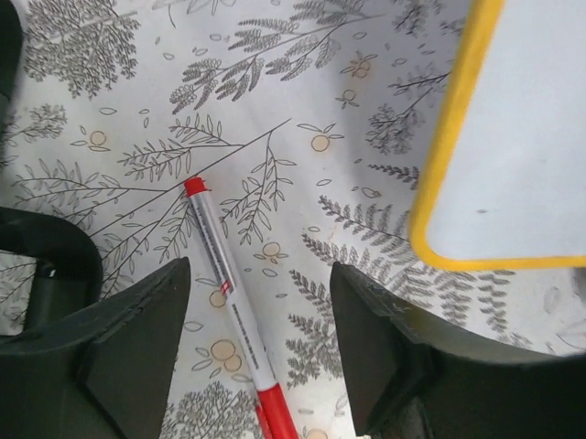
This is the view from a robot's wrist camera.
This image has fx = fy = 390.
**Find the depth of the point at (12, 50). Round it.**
~7 inches

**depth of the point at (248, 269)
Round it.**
~7 inches

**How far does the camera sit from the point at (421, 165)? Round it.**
~8 inches

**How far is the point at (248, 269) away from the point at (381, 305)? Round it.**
~4 inches

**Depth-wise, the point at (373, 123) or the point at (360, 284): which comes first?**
The point at (360, 284)

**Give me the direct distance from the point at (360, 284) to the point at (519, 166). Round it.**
~3 inches

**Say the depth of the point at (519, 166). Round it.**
~5 inches

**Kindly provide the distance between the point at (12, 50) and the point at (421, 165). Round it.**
~8 inches

